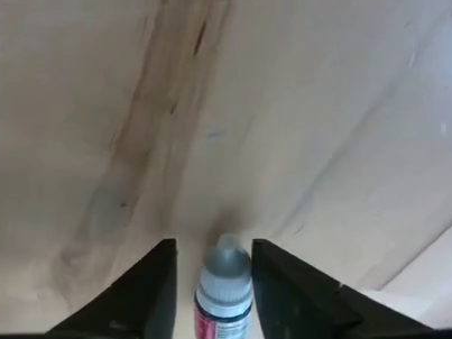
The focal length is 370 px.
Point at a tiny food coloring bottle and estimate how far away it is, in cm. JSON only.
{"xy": [223, 305], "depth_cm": 10.7}
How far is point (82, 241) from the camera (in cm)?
11.0
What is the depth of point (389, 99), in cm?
8.7
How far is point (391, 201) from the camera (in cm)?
10.9
